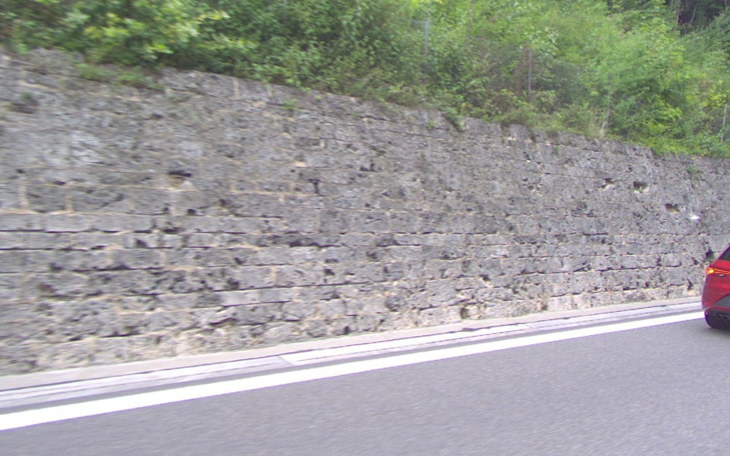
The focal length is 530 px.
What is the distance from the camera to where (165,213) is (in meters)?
5.60

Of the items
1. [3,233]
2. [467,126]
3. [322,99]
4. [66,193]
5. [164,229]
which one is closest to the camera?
[3,233]

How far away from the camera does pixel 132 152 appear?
5.54 meters

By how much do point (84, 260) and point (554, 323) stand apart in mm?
6221

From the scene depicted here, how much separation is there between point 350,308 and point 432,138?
308cm

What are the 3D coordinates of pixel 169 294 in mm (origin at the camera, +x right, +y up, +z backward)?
(-2067, -670, -5456)

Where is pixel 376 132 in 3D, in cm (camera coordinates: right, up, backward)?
(16, 132, -765)

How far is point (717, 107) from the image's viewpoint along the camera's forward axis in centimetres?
1529

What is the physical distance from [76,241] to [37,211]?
1.46 feet

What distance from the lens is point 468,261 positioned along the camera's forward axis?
820 cm

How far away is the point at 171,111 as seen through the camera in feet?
19.3

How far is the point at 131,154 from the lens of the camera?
555 cm

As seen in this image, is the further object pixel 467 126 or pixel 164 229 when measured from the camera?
pixel 467 126

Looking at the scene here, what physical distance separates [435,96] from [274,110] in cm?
332

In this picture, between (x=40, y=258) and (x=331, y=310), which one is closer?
(x=40, y=258)

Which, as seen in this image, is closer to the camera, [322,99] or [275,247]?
[275,247]

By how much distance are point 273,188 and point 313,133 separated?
1009mm

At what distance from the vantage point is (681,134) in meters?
14.0

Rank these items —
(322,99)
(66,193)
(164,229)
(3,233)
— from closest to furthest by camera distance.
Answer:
(3,233), (66,193), (164,229), (322,99)

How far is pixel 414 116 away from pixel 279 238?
10.0 ft

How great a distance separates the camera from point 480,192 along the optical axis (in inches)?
339

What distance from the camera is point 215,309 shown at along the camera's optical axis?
18.8ft

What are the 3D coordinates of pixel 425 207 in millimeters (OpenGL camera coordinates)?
(862, 287, -7833)
